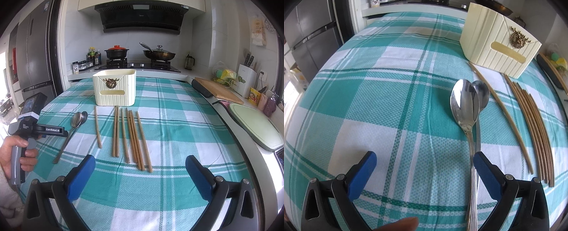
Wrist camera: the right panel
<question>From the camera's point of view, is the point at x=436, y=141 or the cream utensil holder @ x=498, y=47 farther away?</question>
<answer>It would be the cream utensil holder @ x=498, y=47.</answer>
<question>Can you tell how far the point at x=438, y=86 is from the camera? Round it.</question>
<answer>I'd estimate 16 centimetres.</answer>
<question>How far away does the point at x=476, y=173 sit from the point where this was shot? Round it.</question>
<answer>That's 11 centimetres.</answer>
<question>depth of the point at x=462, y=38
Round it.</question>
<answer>I'd say 23 centimetres.</answer>
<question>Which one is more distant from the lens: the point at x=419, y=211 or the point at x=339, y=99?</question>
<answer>That would be the point at x=339, y=99.</answer>
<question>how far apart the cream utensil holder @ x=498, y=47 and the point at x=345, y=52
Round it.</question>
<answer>Roughly 34 centimetres in a straight line.</answer>
